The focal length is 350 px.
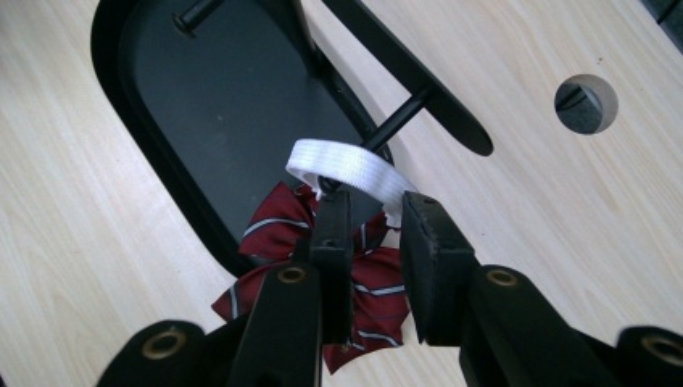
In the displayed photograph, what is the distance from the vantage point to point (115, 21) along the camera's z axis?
0.971ft

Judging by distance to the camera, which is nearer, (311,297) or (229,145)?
(311,297)

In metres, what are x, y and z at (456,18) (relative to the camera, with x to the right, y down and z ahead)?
(0.096, -0.145, 0.290)

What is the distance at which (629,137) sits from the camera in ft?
0.903

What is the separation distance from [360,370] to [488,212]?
0.160 metres

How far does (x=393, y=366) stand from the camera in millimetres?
271

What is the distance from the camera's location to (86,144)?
29.9 centimetres

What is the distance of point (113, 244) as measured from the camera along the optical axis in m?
0.291

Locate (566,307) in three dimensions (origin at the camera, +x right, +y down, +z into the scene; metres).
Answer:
(0.174, 0.088, 0.268)

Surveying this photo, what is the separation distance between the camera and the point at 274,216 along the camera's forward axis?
252 mm

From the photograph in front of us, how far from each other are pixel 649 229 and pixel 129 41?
0.454 meters

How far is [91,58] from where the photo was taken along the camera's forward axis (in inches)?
12.02

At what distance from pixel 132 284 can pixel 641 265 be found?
0.404 m

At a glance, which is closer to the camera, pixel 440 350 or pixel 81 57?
pixel 440 350

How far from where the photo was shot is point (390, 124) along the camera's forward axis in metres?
0.103

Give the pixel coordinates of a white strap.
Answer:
(347, 170)

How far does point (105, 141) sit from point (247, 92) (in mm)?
130
